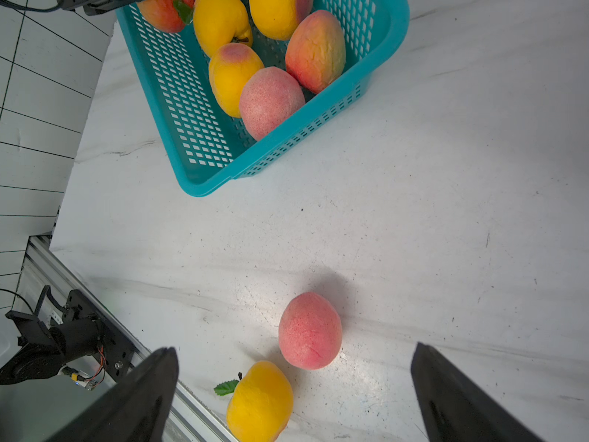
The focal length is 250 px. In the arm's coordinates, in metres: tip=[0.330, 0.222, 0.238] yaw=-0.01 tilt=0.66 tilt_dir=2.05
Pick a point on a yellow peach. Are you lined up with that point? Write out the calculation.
Yellow peach: at (236, 62)
Going straight down, the gripper lands at: (355, 286)
Gap right in the picture ≈ -0.124 m
Gap up in the picture ≈ 0.246 m
Picture right, in the arm's axes = (cos(yaw), sin(yaw)) = (cos(-0.01), sin(-0.01)) = (1.000, -0.010)
Picture up, in the arm's axes = (-sin(yaw), cos(yaw)) = (0.010, 1.000)
Move = gap right · picture right + gap up · picture up = -0.124 · (1.000, -0.010) + 0.246 · (0.010, 1.000) = (-0.122, 0.247) m
Target = tip + move = (0.330, 0.222) + (-0.122, 0.247) = (0.208, 0.469) m
Length of the move = √((-0.122)² + 0.247²) = 0.275 m
Lined up (within 0.02 m)? 0.275 ≥ 0.02, so no
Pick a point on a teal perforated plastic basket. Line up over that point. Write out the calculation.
Teal perforated plastic basket: at (214, 152)
Going straight down, the gripper lands at: (355, 286)
Gap right in the picture ≈ -0.183 m
Gap up in the picture ≈ 0.163 m
Picture right, in the arm's axes = (cos(yaw), sin(yaw)) = (cos(-0.01), sin(-0.01)) = (1.000, -0.010)
Picture up, in the arm's axes = (-sin(yaw), cos(yaw)) = (0.010, 1.000)
Move = gap right · picture right + gap up · picture up = -0.183 · (1.000, -0.010) + 0.163 · (0.010, 1.000) = (-0.181, 0.165) m
Target = tip + move = (0.330, 0.222) + (-0.181, 0.165) = (0.149, 0.387) m
Length of the move = √((-0.181)² + 0.165²) = 0.245 m
Lined up before moving (within 0.02 m)? 0.245 ≥ 0.02, so no
